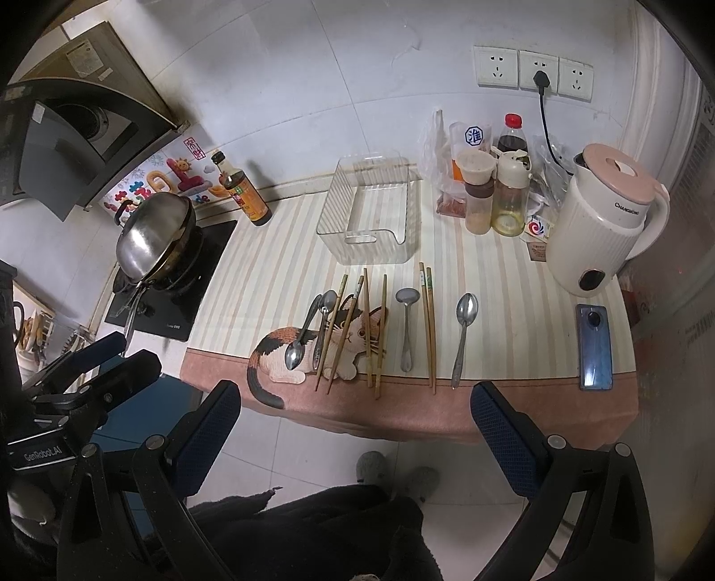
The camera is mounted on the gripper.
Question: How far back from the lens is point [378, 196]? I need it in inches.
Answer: 25.4

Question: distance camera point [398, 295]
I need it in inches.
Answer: 19.9

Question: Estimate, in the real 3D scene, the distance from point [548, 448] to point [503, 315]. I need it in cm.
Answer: 41.9

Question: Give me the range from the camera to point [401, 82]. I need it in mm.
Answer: 413

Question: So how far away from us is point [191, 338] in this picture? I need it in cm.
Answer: 61.3

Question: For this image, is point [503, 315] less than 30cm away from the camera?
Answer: No

